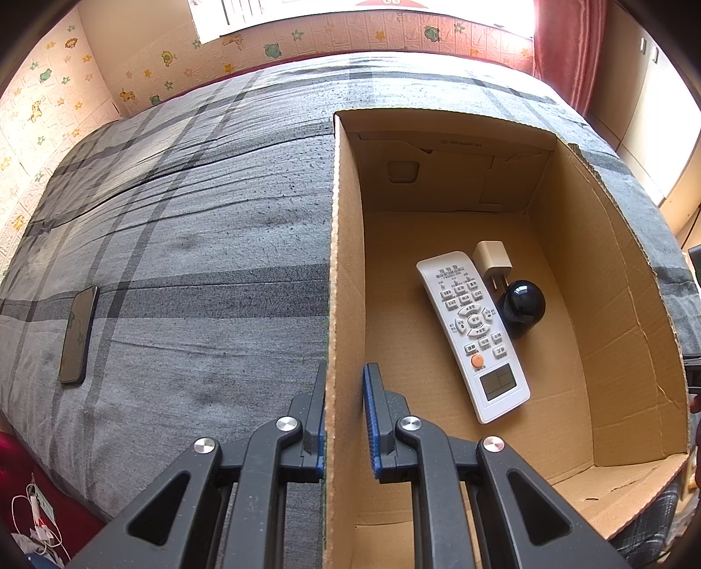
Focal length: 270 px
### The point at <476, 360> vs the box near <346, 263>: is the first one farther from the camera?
yes

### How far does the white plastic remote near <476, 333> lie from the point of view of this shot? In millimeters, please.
177 mm

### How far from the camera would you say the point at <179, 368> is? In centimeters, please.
20.7 cm

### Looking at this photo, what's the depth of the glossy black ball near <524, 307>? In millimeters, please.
167 mm

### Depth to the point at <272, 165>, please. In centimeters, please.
33.4 cm

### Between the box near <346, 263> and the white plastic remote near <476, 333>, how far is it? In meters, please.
0.117 m

